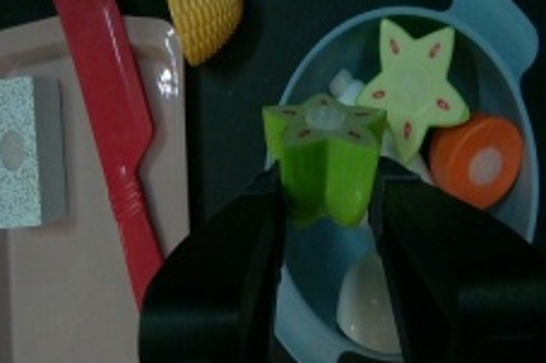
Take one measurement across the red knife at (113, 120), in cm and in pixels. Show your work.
True span ≈ 3.7 cm
Opposite edges: (91, 127), (147, 111)
Span in the image = √((147 - 91)² + (127 - 111)²) = 58 px
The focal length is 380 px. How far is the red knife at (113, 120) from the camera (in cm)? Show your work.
Depth = focal length × true span / span in the image = 380 × 3.7 / 58 = 24.2 cm
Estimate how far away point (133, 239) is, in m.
0.23
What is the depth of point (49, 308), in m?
0.25
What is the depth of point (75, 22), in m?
0.23
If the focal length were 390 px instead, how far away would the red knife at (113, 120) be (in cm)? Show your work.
Depth = focal length × true span / span in the image = 390 × 3.7 / 58 = 24.9 cm
